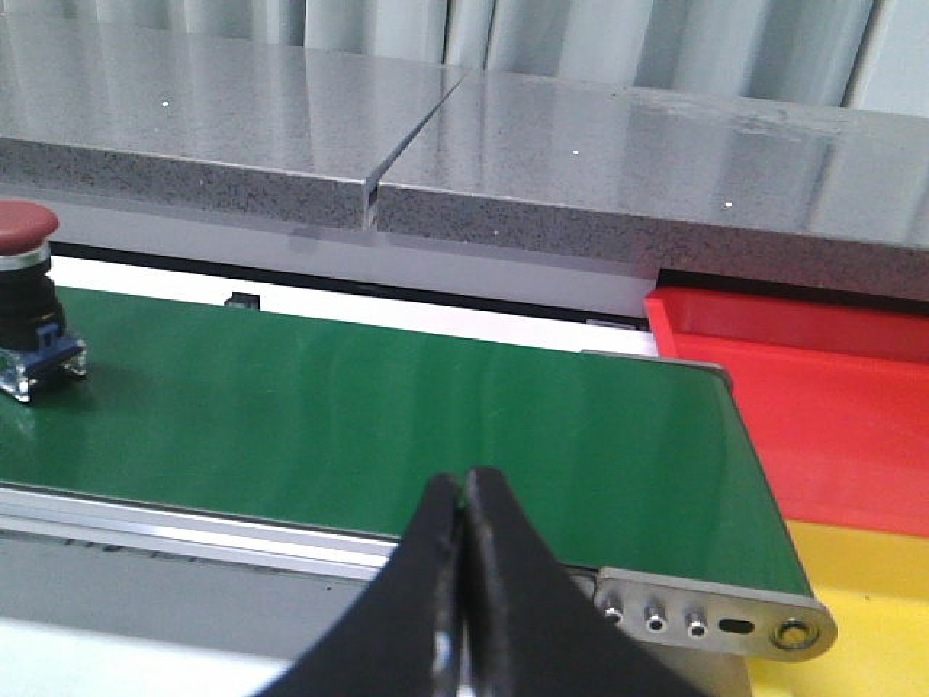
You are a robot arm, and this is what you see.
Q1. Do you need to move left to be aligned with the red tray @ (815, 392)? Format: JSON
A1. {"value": false}

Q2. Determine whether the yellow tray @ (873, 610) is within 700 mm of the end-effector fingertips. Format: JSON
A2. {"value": true}

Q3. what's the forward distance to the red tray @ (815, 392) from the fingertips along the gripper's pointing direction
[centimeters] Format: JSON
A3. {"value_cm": 34.2}

